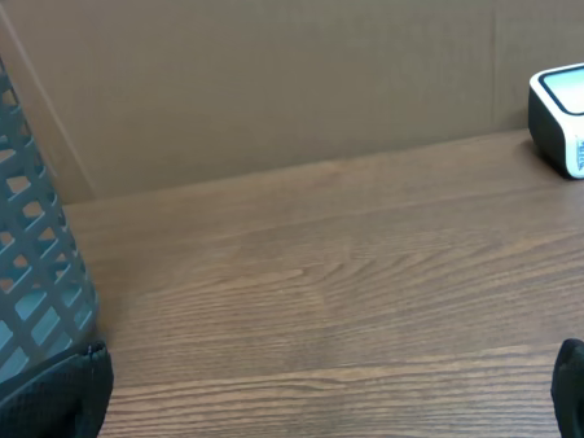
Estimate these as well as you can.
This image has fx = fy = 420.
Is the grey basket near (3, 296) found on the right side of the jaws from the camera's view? No.
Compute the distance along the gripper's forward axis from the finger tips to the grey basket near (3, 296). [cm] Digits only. 14
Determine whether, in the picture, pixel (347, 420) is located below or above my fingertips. Below.
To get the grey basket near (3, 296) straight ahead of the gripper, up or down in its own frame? down
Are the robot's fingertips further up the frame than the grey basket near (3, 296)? No.
